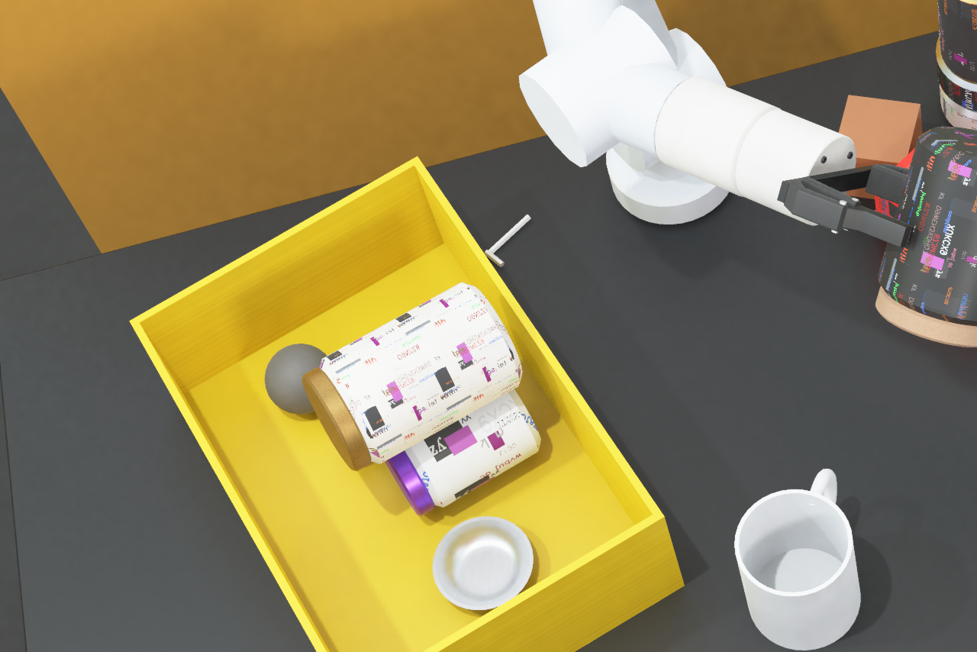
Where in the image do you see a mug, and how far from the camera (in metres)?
(799, 560), 1.847 metres

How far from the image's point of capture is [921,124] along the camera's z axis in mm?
1988

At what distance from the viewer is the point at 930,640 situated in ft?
5.91

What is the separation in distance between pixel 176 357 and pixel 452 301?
27.2 cm

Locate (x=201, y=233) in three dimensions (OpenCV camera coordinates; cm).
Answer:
(-24.4, -7.9, 210.5)

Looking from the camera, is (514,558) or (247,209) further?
(247,209)

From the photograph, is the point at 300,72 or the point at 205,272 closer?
the point at 205,272

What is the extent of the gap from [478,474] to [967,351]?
0.39 metres

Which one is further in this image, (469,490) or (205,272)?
(205,272)

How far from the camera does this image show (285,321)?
202.0 cm

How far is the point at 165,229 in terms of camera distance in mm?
2628

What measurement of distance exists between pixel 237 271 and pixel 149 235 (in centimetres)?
71.4

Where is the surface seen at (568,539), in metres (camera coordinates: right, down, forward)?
(0.061, 0.163, 1.892)

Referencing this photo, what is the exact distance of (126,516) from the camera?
6.494 feet

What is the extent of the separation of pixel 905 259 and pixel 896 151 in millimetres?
403

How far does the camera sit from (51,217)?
3.21m

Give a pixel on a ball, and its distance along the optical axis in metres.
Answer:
(289,376), 1.949 metres

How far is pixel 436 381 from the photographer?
5.940 feet

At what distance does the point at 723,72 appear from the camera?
2.58 m
